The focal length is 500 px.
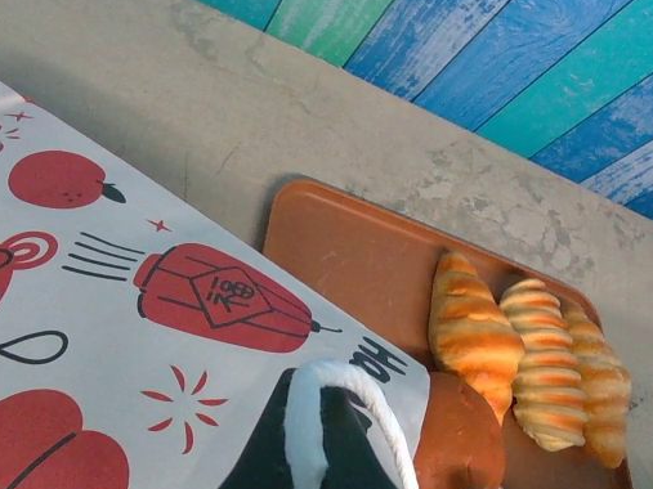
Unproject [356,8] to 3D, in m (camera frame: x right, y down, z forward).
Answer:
(0.029, -0.233, 0.486)

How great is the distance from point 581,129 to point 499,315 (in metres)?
0.324

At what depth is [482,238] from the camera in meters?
0.524

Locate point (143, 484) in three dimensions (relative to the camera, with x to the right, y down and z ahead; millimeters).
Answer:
(-62, 81, 169)

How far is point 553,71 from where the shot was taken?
54.1 centimetres

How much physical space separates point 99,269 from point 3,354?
5.1 centimetres

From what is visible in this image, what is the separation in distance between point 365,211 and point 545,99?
0.286 metres

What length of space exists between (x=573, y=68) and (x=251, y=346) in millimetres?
494

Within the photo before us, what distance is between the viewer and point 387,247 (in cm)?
44.8

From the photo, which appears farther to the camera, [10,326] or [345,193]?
[345,193]

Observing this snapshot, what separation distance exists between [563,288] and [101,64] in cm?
49.6

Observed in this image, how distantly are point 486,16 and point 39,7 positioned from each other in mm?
401

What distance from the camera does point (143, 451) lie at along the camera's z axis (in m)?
0.176

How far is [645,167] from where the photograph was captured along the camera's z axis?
66.7cm

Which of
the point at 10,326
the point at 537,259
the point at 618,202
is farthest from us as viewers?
the point at 618,202

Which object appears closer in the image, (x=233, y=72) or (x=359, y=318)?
(x=359, y=318)

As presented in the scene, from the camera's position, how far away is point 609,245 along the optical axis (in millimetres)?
641

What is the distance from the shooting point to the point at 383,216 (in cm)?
45.5

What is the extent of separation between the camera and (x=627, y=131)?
2.014 ft

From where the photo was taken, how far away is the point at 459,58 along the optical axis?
0.533 metres

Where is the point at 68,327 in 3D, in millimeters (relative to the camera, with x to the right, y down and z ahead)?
(-103, 33, 197)

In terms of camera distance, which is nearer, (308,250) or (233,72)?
(308,250)

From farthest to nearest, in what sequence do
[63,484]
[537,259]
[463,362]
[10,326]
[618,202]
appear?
1. [618,202]
2. [537,259]
3. [463,362]
4. [10,326]
5. [63,484]
